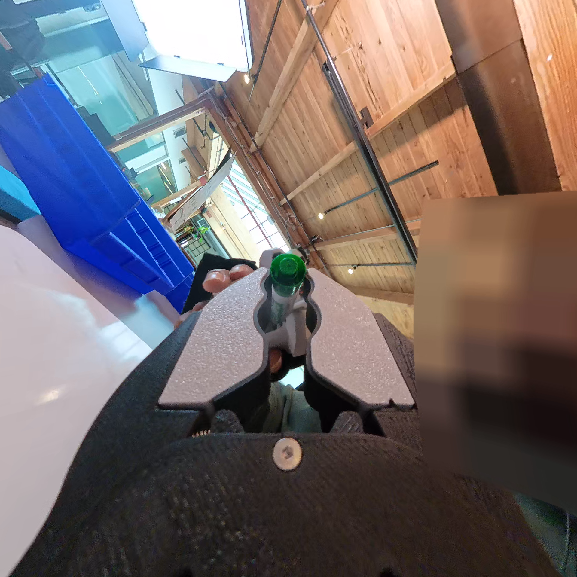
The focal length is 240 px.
Q: What's the depth to the surface at (x=521, y=16)? Roughly is fine. Reply in plain English.
A: Looks like 123 cm.
Q: Which one is farther, camera-wise: the surface at (x=148, y=293) or the surface at (x=285, y=326)? Reply in plain English.
A: The surface at (x=148, y=293) is the farther one.
Q: Report the point-to-point distance between the surface at (x=105, y=104) and the surface at (x=75, y=12). Roughly is fine. Reply in plain English.
A: The distance is about 123 cm.
Q: Give me the direct distance from the surface at (x=285, y=326) to the surface at (x=264, y=13). Roughly is fine. Reply in plain English.
A: Roughly 476 cm in a straight line.
